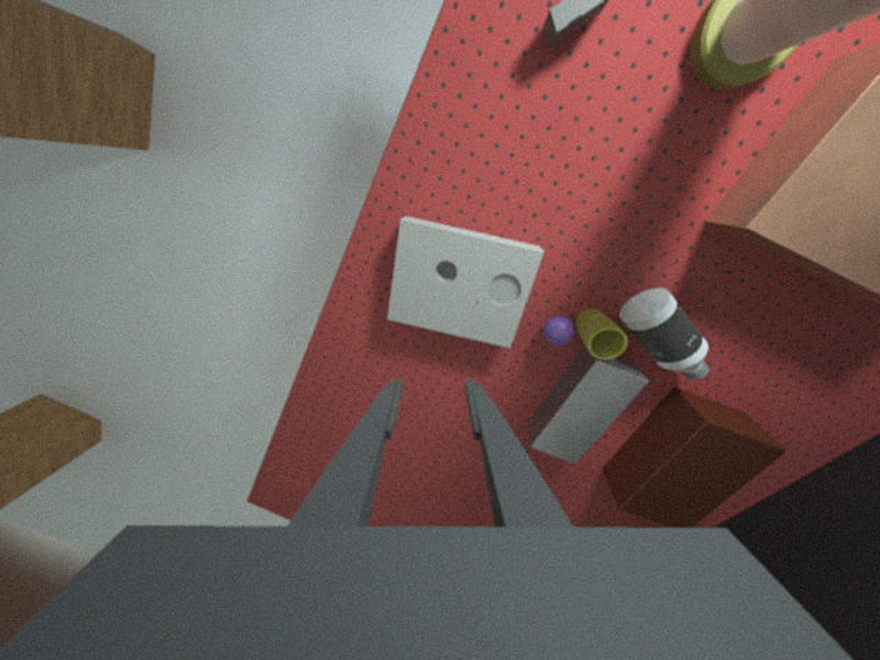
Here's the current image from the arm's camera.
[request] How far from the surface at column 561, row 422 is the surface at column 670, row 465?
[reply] 159 millimeters
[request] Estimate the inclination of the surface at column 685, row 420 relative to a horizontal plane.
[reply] 90 degrees
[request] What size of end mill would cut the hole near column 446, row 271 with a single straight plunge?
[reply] 30 millimeters
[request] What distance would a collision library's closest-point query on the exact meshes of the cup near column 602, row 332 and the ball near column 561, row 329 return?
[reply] 6 millimeters
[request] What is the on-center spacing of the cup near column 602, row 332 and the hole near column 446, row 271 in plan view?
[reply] 220 millimeters
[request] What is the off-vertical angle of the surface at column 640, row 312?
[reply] 1 degree
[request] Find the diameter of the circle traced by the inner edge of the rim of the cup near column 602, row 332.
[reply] 41 millimeters
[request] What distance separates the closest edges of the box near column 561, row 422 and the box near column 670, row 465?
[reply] 79 millimeters
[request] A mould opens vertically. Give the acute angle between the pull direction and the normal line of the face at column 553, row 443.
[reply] 0 degrees
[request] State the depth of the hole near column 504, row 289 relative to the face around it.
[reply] 4 millimeters
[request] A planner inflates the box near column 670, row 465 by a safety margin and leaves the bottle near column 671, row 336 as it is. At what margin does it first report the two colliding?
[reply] 38 millimeters
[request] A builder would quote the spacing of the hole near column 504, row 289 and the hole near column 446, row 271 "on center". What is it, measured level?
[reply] 80 millimeters
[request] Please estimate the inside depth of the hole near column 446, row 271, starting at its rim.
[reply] 17 millimeters
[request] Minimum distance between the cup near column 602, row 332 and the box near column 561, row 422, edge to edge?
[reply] 12 millimeters
